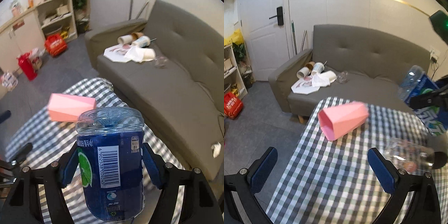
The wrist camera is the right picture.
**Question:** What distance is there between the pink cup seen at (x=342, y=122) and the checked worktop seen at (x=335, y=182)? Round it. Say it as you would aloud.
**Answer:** eleven centimetres

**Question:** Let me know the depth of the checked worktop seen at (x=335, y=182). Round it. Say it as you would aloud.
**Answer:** sixteen centimetres

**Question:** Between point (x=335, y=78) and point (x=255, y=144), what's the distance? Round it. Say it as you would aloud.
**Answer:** eighty-five centimetres

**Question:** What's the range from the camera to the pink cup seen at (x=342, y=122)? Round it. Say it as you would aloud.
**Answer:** nineteen centimetres

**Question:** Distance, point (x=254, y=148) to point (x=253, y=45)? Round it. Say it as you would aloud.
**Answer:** one hundred thirty-nine centimetres

